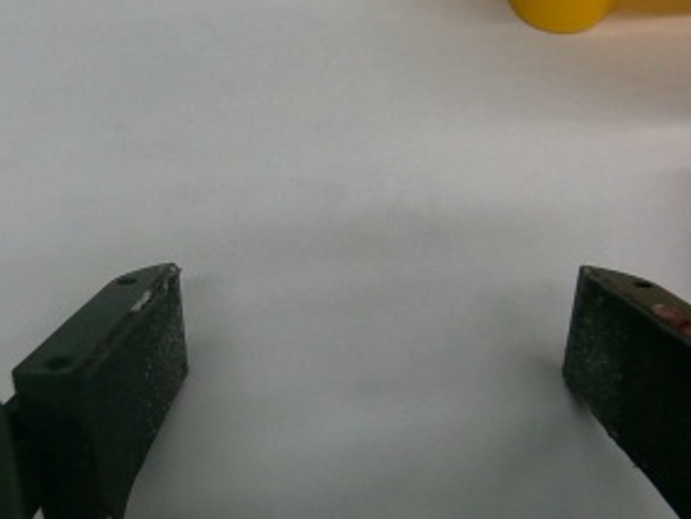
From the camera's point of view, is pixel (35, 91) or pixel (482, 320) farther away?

pixel (35, 91)

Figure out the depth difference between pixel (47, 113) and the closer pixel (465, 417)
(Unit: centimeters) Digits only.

3.2

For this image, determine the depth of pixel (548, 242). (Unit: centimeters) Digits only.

11.9

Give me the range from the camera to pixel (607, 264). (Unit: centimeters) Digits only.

11.7

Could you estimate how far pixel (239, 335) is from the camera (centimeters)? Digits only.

10.4

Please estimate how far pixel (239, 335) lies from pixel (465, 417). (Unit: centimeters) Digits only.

4.6

